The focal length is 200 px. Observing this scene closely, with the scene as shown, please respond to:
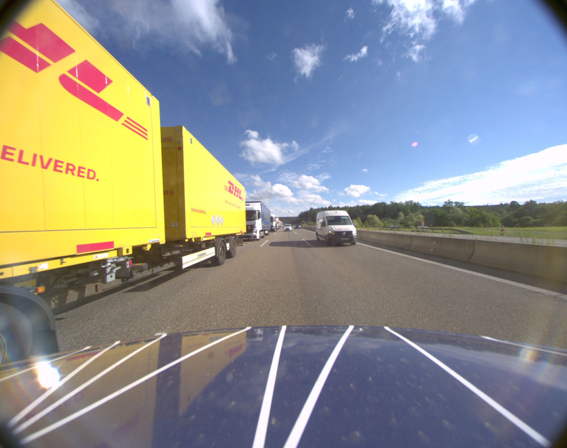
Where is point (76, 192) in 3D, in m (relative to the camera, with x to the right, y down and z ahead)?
(-2.50, -0.40, 2.39)

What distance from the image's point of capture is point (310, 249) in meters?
12.8

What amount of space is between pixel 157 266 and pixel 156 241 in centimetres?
239

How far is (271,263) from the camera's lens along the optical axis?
864 cm

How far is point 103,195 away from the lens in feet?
9.01

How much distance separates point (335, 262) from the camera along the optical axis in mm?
8466

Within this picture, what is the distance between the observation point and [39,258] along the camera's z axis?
6.58 ft

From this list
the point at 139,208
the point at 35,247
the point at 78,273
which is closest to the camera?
the point at 35,247

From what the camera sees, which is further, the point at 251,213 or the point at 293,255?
the point at 251,213

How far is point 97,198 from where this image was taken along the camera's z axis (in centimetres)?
266

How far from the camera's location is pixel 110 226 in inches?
112

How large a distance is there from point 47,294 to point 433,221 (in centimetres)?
9647

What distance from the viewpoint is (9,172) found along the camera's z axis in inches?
71.3

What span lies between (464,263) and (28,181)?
10717mm

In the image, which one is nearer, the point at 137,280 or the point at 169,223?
the point at 137,280

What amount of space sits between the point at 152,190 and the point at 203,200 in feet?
8.17

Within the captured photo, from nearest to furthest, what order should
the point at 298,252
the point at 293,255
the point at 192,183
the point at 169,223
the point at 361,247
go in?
the point at 169,223 < the point at 192,183 < the point at 293,255 < the point at 298,252 < the point at 361,247

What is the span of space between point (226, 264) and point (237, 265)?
1.87 feet

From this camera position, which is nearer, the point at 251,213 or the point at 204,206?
the point at 204,206

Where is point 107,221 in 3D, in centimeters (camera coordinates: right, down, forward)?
(-248, -7, 280)

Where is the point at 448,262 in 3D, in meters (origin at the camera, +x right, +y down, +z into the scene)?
(6.52, 1.44, 7.93)

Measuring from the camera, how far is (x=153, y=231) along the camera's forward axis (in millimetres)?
3744

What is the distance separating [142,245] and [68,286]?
3.50ft
